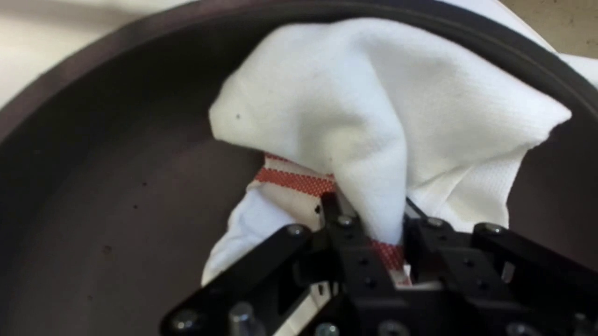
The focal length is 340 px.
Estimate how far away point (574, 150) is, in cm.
14.0
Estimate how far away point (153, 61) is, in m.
0.126
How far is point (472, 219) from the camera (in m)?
0.156
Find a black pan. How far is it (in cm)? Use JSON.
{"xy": [139, 256], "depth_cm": 17.4}
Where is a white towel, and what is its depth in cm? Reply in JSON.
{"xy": [345, 93], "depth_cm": 12.8}
